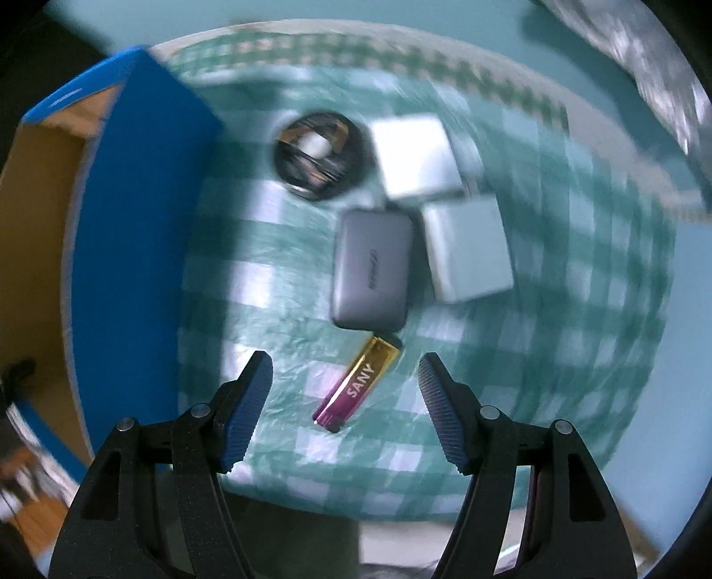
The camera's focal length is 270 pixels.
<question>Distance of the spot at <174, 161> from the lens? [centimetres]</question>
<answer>Approximately 13.9 centimetres</answer>
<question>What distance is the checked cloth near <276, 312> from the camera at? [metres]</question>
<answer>Approximately 0.184 metres</answer>
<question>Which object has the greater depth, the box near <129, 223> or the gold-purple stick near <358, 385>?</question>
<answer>The gold-purple stick</answer>
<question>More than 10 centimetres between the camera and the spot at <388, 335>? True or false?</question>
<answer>True</answer>
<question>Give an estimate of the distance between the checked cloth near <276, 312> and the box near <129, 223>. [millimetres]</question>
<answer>Approximately 113 millimetres</answer>
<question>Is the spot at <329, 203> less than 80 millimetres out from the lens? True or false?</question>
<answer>False</answer>
